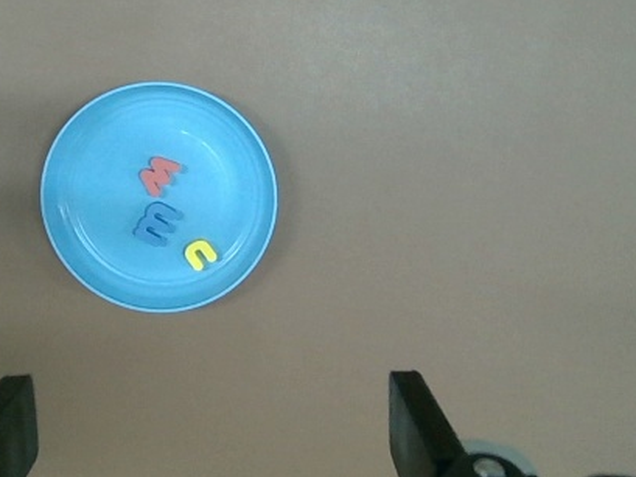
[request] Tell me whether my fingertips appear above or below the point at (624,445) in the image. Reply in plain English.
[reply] The fingertips appear above the point at (624,445) in the image.
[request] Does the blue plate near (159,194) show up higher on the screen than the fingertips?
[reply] Yes.
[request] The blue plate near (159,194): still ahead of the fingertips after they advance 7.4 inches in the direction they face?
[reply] Yes
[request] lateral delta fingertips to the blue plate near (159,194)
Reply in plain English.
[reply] 2.6 inches to the left to line up with the blue plate near (159,194).
